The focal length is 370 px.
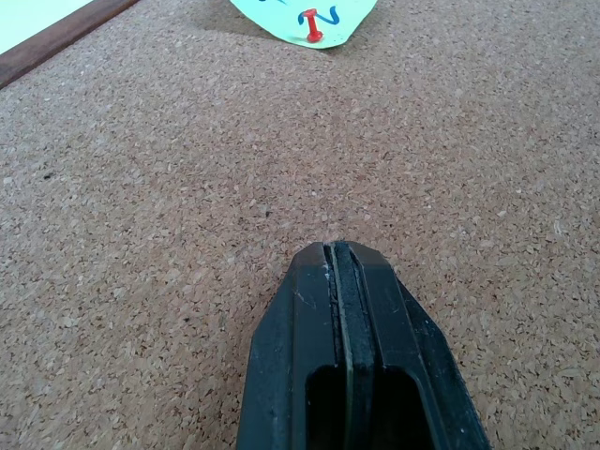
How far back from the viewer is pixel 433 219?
0.116 meters

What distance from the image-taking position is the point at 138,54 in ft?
0.546

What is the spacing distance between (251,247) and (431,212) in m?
0.058

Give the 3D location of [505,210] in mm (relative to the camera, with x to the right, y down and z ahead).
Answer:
(67, -6, 118)

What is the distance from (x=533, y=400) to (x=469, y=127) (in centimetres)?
9.6

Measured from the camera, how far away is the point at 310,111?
0.474 feet

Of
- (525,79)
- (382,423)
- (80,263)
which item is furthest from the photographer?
(525,79)

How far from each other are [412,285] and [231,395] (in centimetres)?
5.6

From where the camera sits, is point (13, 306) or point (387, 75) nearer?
point (13, 306)

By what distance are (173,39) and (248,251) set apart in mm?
124

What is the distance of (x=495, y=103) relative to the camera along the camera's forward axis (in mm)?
147

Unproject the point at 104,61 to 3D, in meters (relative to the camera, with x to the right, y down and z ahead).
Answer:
(-0.088, -0.075, 0.164)

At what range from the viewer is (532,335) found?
0.312 feet

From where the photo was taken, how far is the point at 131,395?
0.088 m

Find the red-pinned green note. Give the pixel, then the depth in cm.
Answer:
(280, 20), 17.9 cm

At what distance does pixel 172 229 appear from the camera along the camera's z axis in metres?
0.114

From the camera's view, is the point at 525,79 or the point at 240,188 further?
the point at 525,79

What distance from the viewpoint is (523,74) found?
0.517 ft
